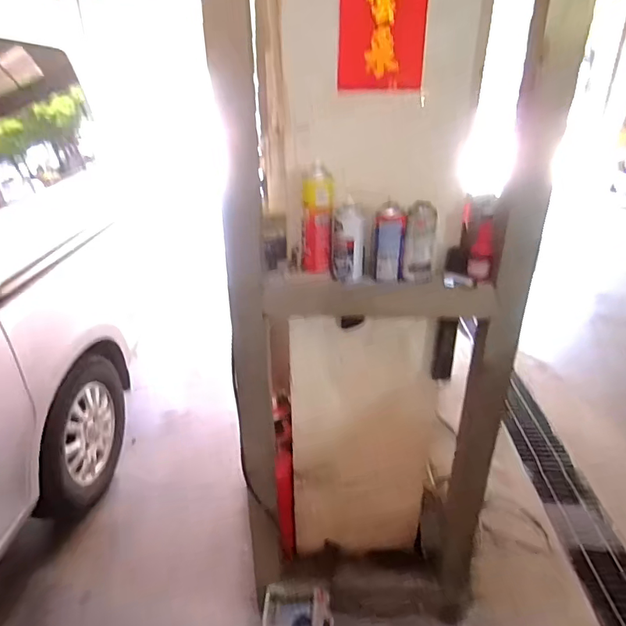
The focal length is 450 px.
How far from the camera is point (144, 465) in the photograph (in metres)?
1.982

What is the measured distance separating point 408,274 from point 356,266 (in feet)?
0.384

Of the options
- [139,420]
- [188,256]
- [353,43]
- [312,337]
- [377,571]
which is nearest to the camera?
[353,43]

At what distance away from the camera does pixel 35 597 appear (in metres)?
1.455

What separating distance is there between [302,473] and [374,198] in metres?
0.873

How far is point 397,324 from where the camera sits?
1.177 metres

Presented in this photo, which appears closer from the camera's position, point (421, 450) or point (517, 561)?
point (421, 450)

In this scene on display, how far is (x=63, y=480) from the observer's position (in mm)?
1585

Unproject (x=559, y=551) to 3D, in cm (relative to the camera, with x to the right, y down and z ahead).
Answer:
(89.7, 86.7, 165.1)

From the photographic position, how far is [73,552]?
159.8 cm

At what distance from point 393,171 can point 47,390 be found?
1225mm

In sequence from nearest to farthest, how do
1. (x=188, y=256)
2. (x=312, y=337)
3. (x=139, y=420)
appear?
(x=312, y=337), (x=139, y=420), (x=188, y=256)

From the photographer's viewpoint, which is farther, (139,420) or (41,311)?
(139,420)

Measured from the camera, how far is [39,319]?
1388 millimetres

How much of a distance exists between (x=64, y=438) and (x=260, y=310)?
3.382 ft

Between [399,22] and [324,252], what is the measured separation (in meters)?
0.479

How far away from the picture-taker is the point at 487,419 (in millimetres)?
1173

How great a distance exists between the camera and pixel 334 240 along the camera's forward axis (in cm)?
99.3

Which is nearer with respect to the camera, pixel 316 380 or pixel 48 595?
pixel 316 380

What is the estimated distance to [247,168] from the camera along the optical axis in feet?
3.067

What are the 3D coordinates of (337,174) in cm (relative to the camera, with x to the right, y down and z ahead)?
(5.7, -31.7, 104.4)

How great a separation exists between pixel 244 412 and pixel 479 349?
61.8cm

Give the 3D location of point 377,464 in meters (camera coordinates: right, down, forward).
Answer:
(0.197, 0.461, 1.383)
